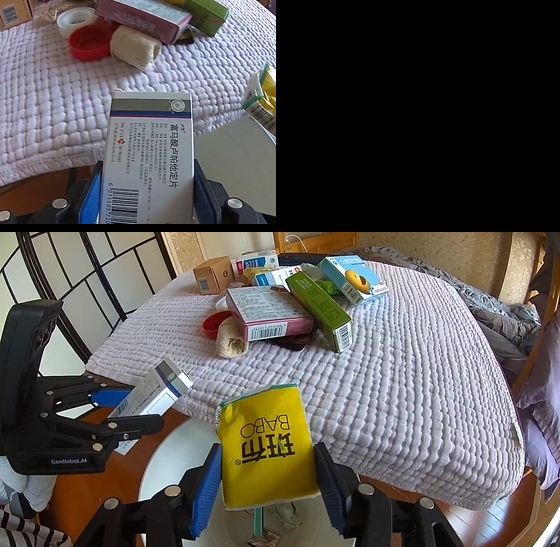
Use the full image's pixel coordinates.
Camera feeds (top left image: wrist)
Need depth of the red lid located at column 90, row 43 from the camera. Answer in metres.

0.193 m.

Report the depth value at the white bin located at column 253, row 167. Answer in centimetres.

Estimated at 27.6 cm.

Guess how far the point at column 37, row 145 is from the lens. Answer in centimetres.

13.6 cm, roughly.

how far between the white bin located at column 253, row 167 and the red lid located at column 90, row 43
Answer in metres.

I'd say 0.303 m.

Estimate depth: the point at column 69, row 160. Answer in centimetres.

About 13.6 cm.

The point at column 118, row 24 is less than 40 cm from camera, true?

Yes

